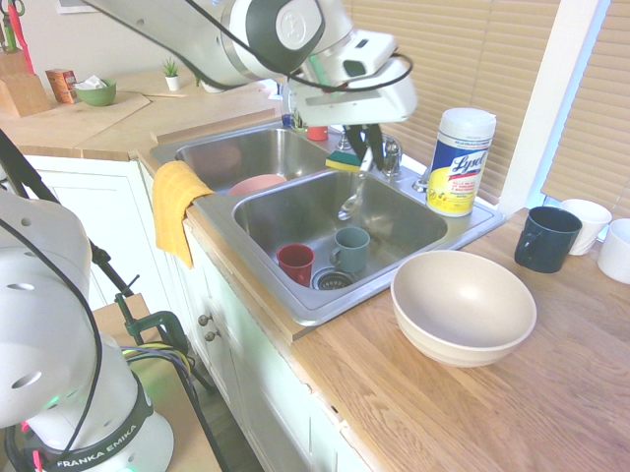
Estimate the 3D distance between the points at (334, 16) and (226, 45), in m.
0.137
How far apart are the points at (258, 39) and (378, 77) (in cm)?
15.9
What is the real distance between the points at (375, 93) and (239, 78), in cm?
17.8
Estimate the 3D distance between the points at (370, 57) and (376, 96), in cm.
6.2
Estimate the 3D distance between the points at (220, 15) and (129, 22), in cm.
9.5
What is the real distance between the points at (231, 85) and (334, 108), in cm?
15.8
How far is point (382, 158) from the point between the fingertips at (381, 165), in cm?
2.2
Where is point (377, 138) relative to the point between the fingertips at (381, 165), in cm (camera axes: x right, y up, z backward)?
-1.4, 3.3, 4.9
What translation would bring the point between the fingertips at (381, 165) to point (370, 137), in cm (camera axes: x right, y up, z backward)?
-2.6, 3.4, 5.4
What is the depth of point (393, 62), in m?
0.485
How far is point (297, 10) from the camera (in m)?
0.404
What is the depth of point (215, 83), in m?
0.497
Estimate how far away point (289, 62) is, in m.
0.422
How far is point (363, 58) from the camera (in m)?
0.468
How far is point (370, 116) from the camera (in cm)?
54.8
